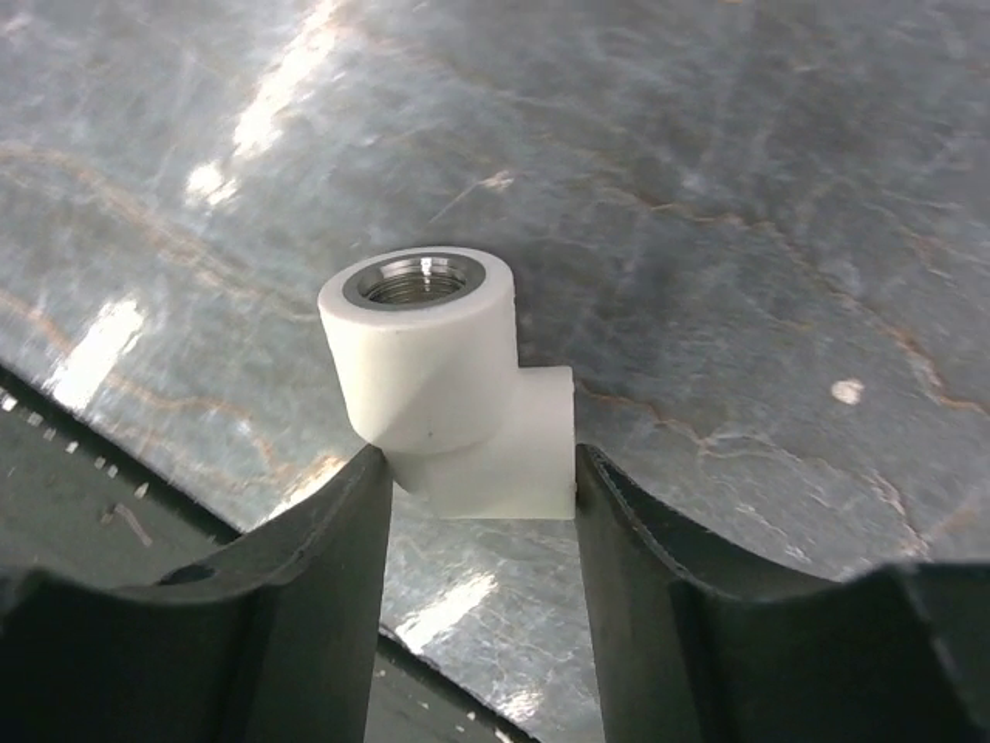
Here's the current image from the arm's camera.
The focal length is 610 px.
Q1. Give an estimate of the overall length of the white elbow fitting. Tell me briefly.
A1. The actual length of the white elbow fitting is close to 0.061 m.

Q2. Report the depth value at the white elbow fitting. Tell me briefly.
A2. In camera coordinates, the white elbow fitting has a depth of 0.120 m.

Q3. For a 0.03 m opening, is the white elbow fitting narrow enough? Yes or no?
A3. no

